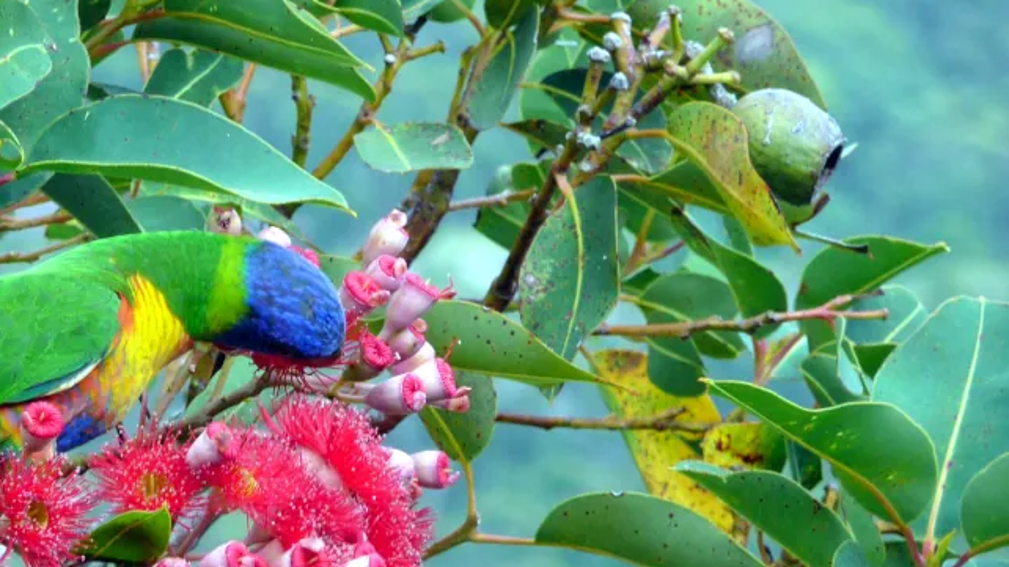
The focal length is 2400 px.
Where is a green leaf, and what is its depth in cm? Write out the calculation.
Pixel: (173, 153)
Edge pixels: (49, 129), (343, 200)
Size in pixels = √((343 − 49)² + (200 − 129)²) = 302 px
True size ≈ 8.8 cm
Distance = focal length × true size / size in pixels = 2400 × 8.8 / 302 = 69.9 cm
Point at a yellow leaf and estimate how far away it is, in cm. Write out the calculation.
Pixel: (660, 442)
Edge pixels: (610, 349), (731, 533)
Size in pixels = √((731 − 610)² + (533 − 349)²) = 220 px
True size ≈ 8.0 cm
Distance = focal length × true size / size in pixels = 2400 × 8.0 / 220 = 87.3 cm
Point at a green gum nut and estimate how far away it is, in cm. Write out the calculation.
Pixel: (789, 142)
Edge pixels: (759, 90), (814, 198)
Size in pixels = √((814 − 759)² + (198 − 90)²) = 121 px
True size ≈ 3.7 cm
Distance = focal length × true size / size in pixels = 2400 × 3.7 / 121 = 73.4 cm
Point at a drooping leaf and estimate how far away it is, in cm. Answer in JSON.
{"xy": [675, 550], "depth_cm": 69.6}
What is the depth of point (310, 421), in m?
0.66
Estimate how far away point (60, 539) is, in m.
0.63
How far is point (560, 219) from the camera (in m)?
0.78
